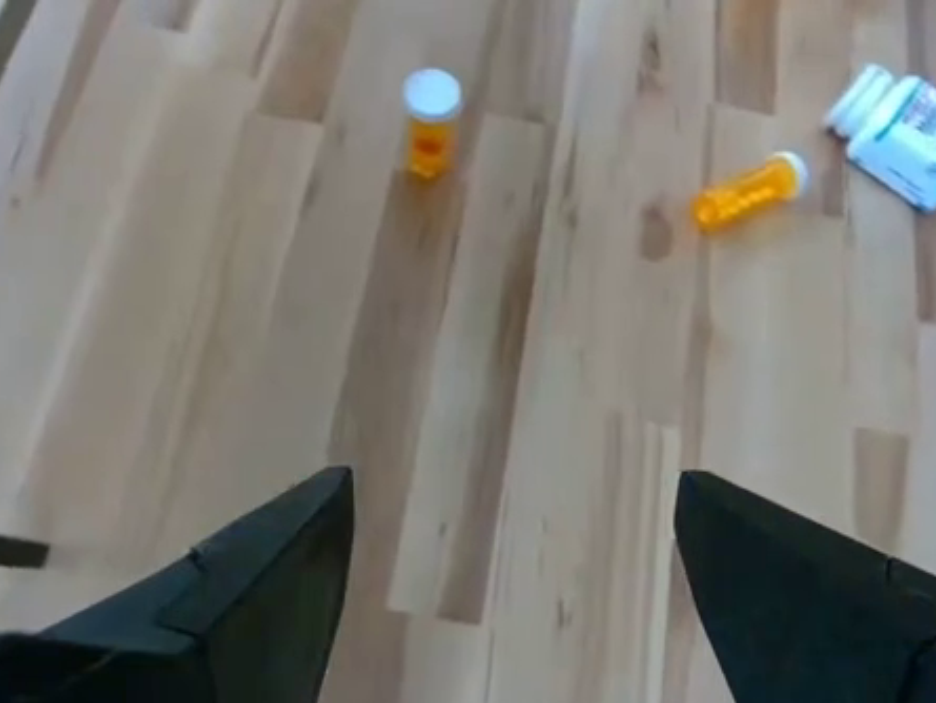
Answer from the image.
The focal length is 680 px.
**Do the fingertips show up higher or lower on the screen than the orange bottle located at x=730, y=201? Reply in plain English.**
The fingertips are lower in the 2D image.

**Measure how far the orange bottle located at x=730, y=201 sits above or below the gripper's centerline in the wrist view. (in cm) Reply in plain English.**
2.2cm up.

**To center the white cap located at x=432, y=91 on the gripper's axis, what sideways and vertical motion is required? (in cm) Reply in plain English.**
Needs 2.8cm left and 7.6cm up to point at the white cap located at x=432, y=91.

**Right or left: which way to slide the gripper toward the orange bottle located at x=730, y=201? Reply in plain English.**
The answer is right.

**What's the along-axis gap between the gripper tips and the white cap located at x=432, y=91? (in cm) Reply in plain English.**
I'd say 25.8cm.

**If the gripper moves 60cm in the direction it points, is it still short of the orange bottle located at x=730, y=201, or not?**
No.

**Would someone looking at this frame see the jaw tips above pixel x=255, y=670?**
Yes.

